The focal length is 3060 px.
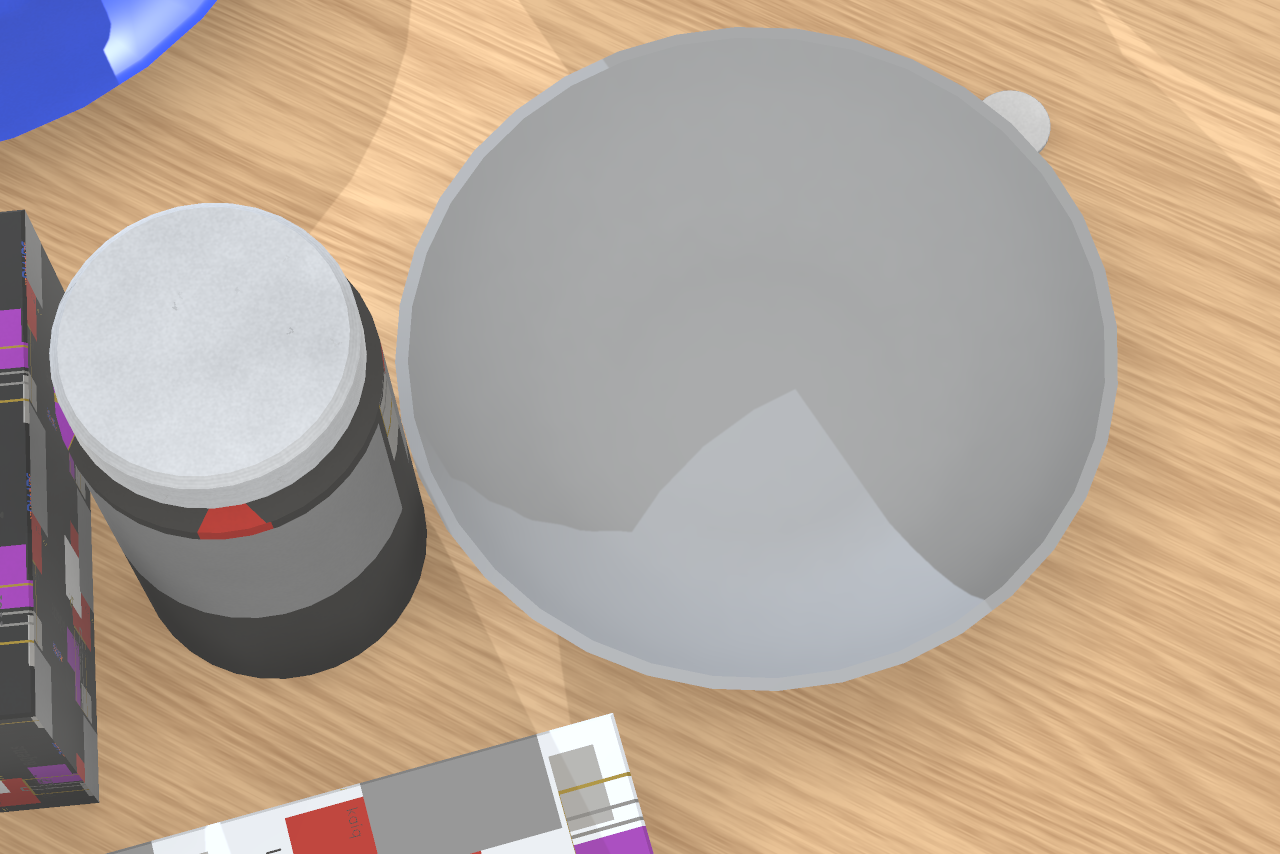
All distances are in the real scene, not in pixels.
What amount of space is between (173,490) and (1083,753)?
0.230 metres

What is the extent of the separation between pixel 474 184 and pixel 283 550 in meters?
0.130

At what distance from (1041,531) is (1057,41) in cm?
14.9

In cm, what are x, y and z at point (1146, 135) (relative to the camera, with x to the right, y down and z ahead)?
(12.8, -7.4, 77.2)

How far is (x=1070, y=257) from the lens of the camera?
2.380 ft

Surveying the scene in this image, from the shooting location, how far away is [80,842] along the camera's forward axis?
71.1cm

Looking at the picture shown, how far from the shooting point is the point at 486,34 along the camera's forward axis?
2.585 ft

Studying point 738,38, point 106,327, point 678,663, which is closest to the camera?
point 106,327

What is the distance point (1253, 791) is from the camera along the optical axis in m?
0.709

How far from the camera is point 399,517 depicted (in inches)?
26.95

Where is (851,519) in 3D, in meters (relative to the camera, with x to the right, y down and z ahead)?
(0.051, 0.022, 0.732)

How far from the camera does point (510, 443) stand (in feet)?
2.402

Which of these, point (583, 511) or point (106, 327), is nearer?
point (106, 327)

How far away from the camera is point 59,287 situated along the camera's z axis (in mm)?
728

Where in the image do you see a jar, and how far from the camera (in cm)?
(241,437), 61.1 cm

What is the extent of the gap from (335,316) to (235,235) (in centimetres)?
2.8

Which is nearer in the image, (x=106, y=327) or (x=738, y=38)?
(x=106, y=327)

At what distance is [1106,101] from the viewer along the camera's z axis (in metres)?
0.776
